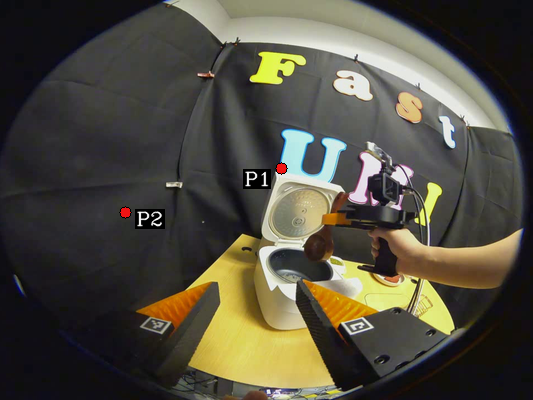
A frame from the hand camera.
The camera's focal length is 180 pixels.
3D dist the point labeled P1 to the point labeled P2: 76.7 cm.
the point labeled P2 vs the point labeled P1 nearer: The point labeled P2.
